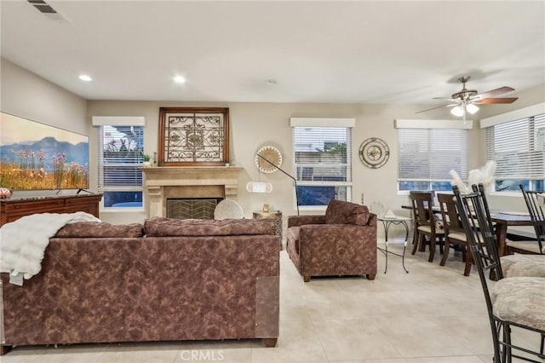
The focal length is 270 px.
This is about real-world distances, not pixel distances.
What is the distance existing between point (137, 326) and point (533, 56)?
475 cm

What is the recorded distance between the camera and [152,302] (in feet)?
5.89

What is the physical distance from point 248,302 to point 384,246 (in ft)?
11.9

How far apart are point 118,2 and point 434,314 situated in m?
3.69

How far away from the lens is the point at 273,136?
4.99 meters

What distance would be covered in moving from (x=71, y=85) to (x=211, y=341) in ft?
13.9

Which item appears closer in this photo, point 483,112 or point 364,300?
point 364,300

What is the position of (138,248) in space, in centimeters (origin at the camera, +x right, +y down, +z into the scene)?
(-87, 43, 176)

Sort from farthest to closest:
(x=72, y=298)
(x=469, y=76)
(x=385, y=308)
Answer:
(x=469, y=76)
(x=385, y=308)
(x=72, y=298)

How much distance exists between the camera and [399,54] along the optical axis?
3080 mm

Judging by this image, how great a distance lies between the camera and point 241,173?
16.3 feet

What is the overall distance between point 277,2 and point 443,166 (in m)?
4.49

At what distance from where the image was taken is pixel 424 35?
2680mm

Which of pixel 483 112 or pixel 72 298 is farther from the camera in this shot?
pixel 483 112

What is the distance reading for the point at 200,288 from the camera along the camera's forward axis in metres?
1.81

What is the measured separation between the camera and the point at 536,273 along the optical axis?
66.9 inches

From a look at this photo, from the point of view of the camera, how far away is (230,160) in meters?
4.92

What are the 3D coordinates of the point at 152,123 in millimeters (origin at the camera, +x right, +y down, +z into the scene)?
(-2133, -1025, 4863)

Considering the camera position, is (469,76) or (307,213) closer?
(469,76)

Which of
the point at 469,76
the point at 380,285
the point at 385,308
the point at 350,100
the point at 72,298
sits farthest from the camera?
the point at 350,100

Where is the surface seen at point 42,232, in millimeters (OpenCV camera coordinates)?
(-1446, 318, 1713)

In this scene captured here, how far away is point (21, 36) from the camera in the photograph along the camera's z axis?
2.72 m

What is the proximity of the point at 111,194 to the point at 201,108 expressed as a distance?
7.33ft
